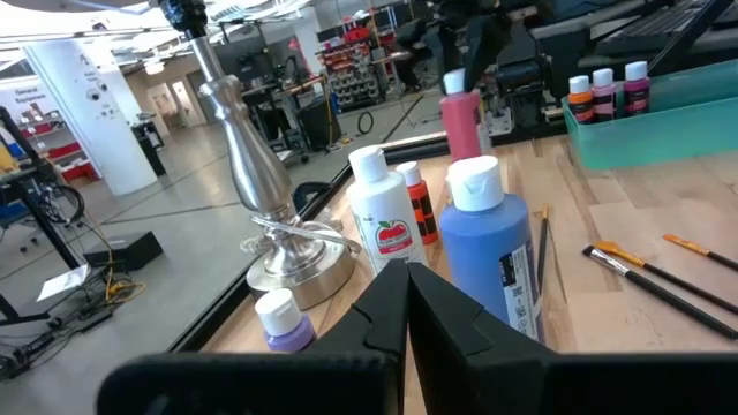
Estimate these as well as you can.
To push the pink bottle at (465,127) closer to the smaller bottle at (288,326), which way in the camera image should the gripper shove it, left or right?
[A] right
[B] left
B

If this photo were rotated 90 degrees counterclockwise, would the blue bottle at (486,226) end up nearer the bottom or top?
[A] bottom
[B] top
B

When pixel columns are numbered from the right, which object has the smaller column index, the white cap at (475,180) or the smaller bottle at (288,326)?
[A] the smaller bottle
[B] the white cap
B

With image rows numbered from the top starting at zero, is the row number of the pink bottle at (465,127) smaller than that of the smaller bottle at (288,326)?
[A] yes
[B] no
A

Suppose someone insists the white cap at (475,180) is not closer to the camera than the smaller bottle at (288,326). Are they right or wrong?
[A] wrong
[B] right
A

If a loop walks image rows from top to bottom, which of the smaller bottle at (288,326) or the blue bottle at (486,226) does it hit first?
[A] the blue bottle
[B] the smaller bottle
A

